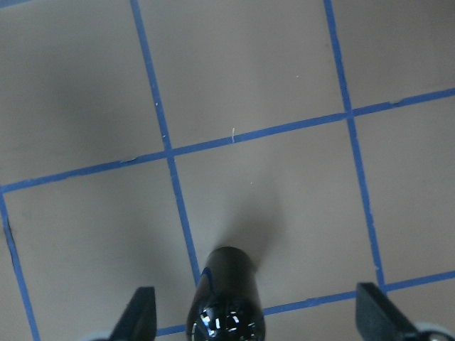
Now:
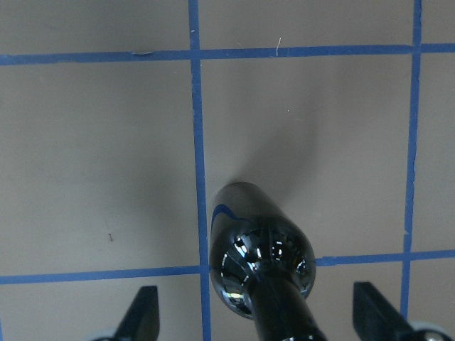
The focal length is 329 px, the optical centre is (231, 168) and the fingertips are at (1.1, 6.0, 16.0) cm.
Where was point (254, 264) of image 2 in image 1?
[213, 332]
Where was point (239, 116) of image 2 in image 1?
[212, 194]
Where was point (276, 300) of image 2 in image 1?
out of view
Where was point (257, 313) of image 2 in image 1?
out of view
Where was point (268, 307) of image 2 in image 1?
out of view
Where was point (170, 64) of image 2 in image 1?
[151, 164]
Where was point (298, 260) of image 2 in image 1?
[247, 323]
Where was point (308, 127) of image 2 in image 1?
[272, 193]
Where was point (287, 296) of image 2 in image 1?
out of view
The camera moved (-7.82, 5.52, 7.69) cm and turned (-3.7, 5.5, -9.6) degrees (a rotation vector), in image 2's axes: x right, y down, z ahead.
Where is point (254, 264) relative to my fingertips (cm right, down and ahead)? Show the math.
In image 1: (213, 332)
Lens distortion: small
With the camera's turn undone = (213, 332) rotated by (3.7, -5.5, 9.6) degrees = (157, 301)
Parallax in x = 157 − 254 = -97 px
Pixels from centre = 157 − 231 = -74 px
Depth = (focal length × move right − pixels from centre × move ahead) ÷ parallax = (329 × (-7.82) − (-74) × 7.69) ÷ (-97) = (-2572.78 − (-569.06)) ÷ (-97) = -2003.72 ÷ (-97) = 20.7 cm
Right of the camera = (x − centre x) × depth ÷ focal length = (254 − 231) × 20.7 ÷ 329 = 1.4 cm
Down from the camera = (y − centre y) × depth ÷ focal length = (264 − 168) × 20.7 ÷ 329 = 6.0 cm
From the fingertips = (right, down, depth) − fingertips = (1.4, 6.0, 20.7) − (1.1, 6.0, 16.0) = (0.3, 0.0, 4.7) cm
Is that point where the fingertips would close? no
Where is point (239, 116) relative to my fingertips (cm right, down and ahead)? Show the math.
In image 1: (212, 194)
Lens distortion: small
With the camera's turn undone = (212, 194) rotated by (3.7, -5.5, 9.6) degrees = (178, 167)
Parallax in x = 178 − 239 = -61 px
Pixels from centre = 178 − 231 = -53 px
Depth = (focal length × move right − pixels from centre × move ahead) ÷ parallax = (329 × (-7.82) − (-53) × 7.69) ÷ (-61) = (-2572.78 − (-407.57)) ÷ (-61) = -2165.21 ÷ (-61) = 35.5 cm
Right of the camera = (x − centre x) × depth ÷ focal length = (239 − 231) × 35.5 ÷ 329 = 0.9 cm
Down from the camera = (y − centre y) × depth ÷ focal length = (116 − 168) × 35.5 ÷ 329 = -5.6 cm
From the fingertips = (right, down, depth) − fingertips = (0.9, -5.6, 35.5) − (1.1, 6.0, 16.0) = (-0.2, -11.6, 19.5) cm
Is that point where the fingertips would close? no
